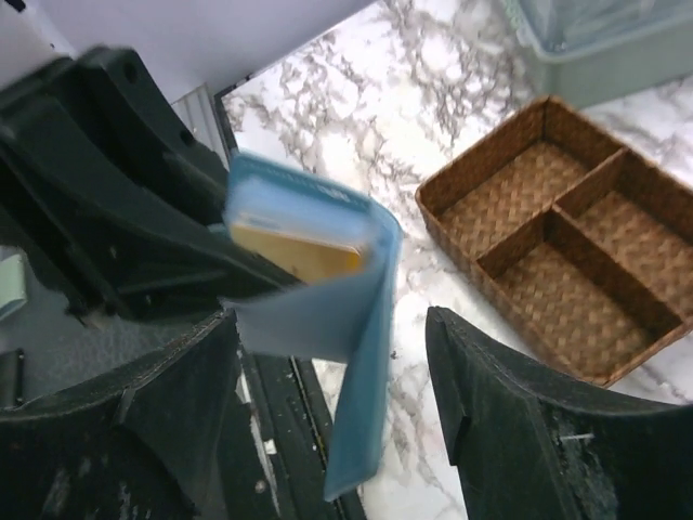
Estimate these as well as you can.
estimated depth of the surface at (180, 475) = 9.9 cm
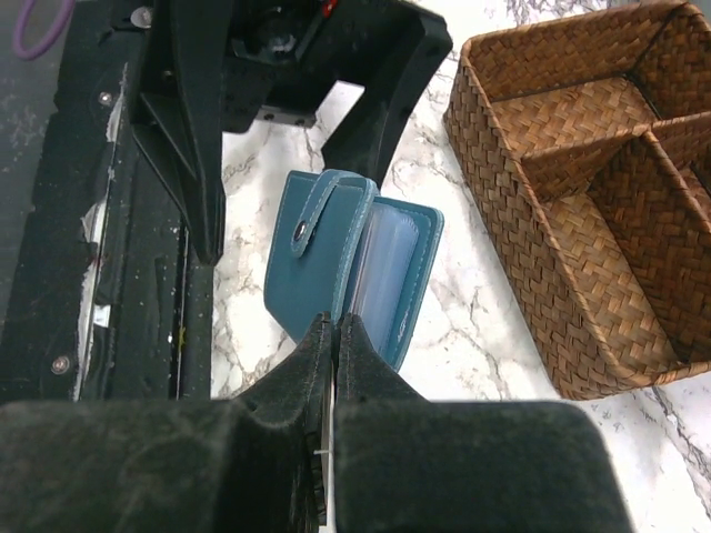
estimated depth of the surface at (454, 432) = 3.2 cm
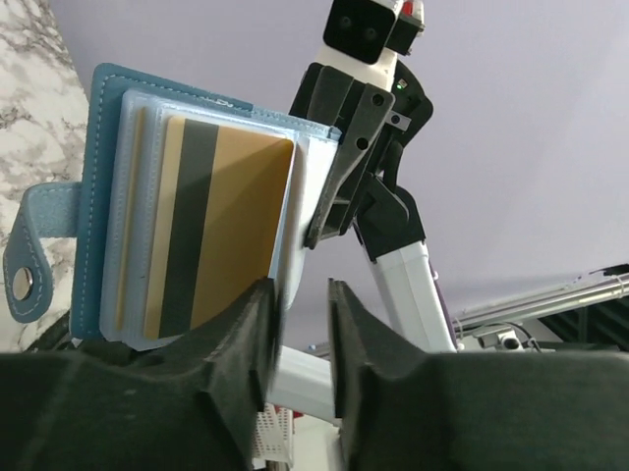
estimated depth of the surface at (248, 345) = 9.1 cm
